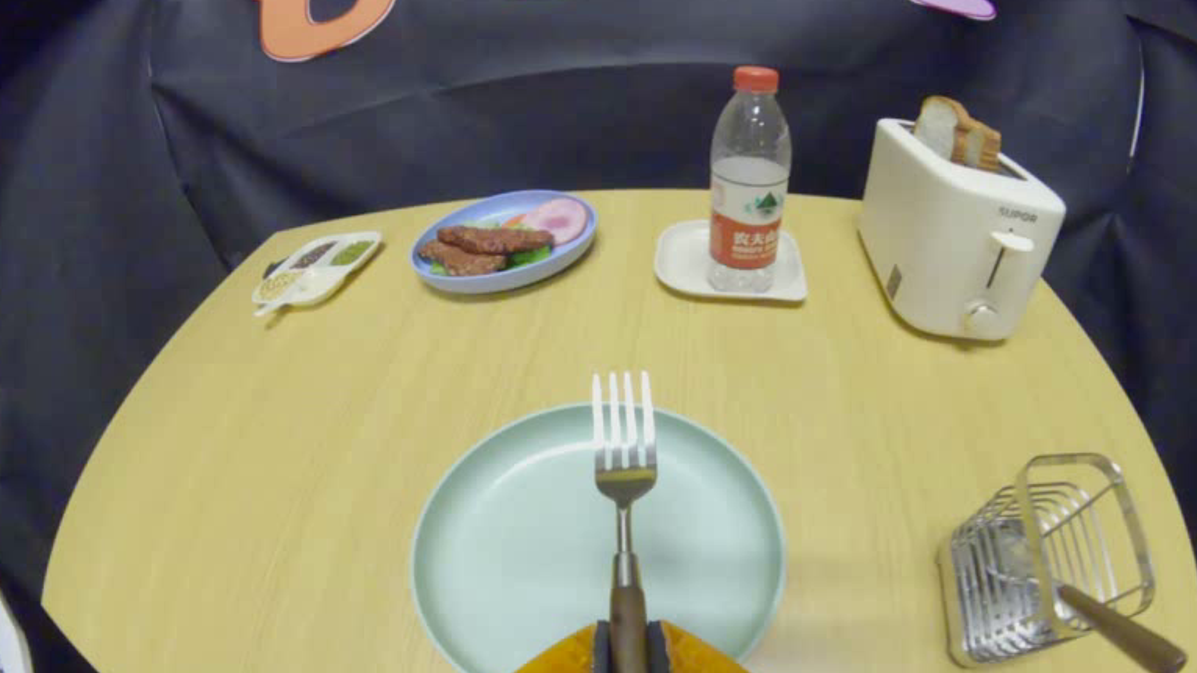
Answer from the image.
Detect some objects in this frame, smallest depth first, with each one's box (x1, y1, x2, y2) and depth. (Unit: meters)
1. white toaster: [858, 119, 1066, 340]; 0.310 m
2. plastic water bottle: [708, 66, 791, 294]; 0.315 m
3. brown sausage: [438, 226, 555, 255]; 0.475 m

